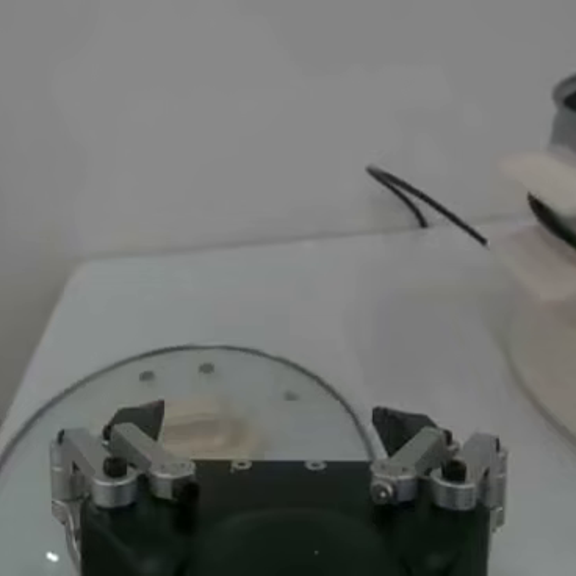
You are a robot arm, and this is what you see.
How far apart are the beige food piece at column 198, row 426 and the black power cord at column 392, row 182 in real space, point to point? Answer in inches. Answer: 16.1 in
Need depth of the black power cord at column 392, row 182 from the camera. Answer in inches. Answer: 24.5 in
